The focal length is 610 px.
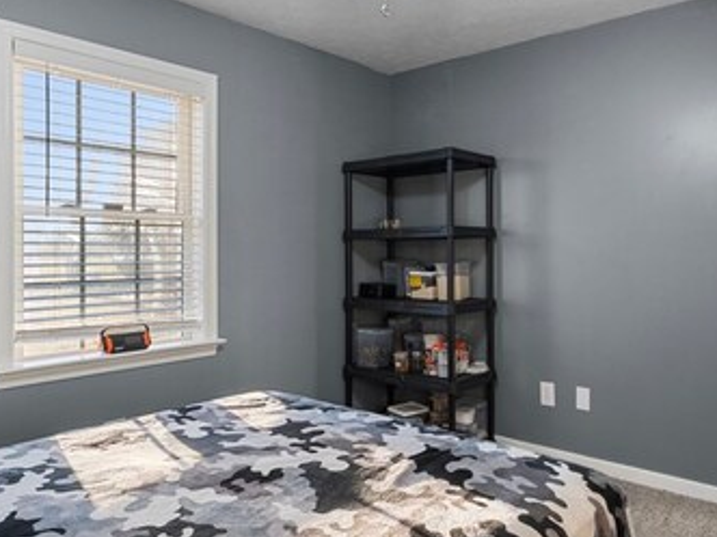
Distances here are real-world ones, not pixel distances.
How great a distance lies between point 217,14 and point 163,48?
1.18 ft

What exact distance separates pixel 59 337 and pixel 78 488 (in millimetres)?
1328

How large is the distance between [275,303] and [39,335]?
1.09m

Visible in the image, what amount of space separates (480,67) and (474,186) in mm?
722

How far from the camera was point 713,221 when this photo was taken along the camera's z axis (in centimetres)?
264

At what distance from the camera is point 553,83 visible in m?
3.27

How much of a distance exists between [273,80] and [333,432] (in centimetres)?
223

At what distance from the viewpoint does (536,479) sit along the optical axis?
57.6 inches

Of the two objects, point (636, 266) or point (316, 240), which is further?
point (316, 240)

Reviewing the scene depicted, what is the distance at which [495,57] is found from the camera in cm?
355

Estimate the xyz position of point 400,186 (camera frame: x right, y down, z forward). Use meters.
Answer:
(0.31, -0.55, 4.07)

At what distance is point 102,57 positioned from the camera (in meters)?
2.96

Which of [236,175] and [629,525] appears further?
[236,175]

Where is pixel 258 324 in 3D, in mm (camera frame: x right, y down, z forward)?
(-503, 304, 3477)

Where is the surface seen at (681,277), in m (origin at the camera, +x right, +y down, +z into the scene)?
(1.61, 0.04, 2.76)

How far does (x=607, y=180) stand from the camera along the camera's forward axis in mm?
3047

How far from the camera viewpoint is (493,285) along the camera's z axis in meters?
3.60

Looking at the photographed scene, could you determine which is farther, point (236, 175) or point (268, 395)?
point (236, 175)

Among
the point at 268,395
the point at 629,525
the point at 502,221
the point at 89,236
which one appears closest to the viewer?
the point at 629,525

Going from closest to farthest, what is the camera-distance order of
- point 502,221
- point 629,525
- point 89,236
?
point 629,525 → point 89,236 → point 502,221

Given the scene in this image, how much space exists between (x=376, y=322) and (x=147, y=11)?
2.10 metres

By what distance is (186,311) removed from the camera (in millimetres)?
3295

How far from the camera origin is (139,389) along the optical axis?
10.1ft
